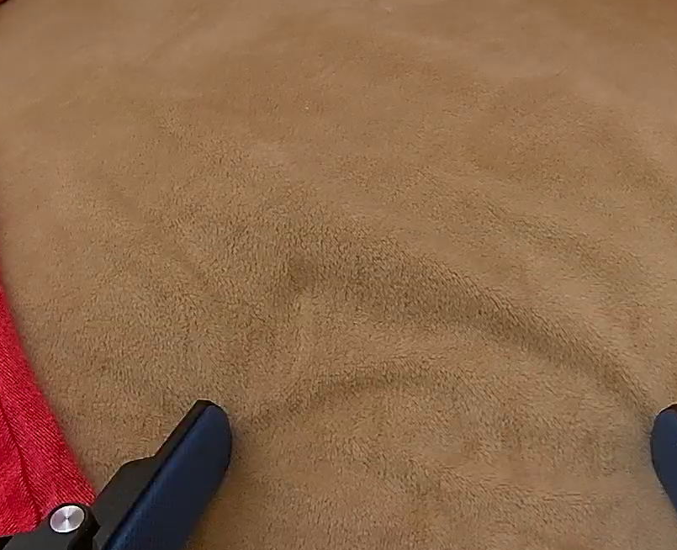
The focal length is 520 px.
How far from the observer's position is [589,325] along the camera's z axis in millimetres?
98

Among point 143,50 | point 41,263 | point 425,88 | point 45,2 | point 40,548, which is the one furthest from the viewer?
point 45,2

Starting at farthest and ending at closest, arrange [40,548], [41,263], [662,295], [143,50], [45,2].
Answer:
1. [45,2]
2. [143,50]
3. [41,263]
4. [662,295]
5. [40,548]

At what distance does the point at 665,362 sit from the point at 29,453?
137 mm

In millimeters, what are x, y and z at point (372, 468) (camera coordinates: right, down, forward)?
(5, 35, 89)

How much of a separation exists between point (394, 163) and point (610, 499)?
9.3 cm

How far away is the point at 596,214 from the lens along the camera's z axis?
0.370 feet

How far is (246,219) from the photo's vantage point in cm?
12.5

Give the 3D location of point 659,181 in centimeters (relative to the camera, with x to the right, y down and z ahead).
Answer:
(8.4, -2.5, 11.6)

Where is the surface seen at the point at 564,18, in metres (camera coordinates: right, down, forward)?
(0.081, -0.098, 0.163)

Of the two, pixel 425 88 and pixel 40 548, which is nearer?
pixel 40 548

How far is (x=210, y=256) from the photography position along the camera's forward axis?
11.9 centimetres

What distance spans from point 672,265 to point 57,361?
0.475 feet

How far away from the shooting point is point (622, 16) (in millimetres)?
162

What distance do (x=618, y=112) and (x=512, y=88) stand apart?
33 mm

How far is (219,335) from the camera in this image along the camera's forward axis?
0.355 ft

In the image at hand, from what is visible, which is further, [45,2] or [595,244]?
[45,2]

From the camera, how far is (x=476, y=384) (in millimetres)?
95

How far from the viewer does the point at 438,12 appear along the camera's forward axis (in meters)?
0.172

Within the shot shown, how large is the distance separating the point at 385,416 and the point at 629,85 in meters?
0.129

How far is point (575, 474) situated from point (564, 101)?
10.7 cm

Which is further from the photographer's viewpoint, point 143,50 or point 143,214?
point 143,50

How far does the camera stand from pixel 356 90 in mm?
148
